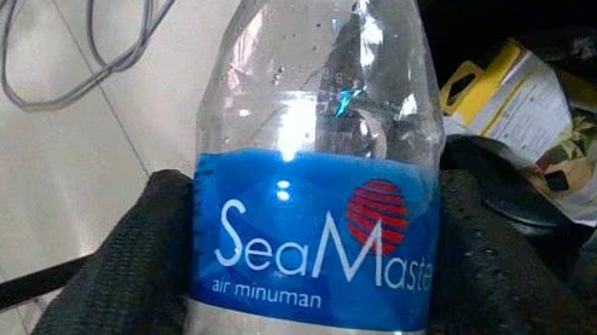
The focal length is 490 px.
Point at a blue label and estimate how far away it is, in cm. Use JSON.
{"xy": [323, 238], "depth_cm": 7.0}
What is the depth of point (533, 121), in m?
0.375
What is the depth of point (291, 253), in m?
0.070
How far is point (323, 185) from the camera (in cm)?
7.1
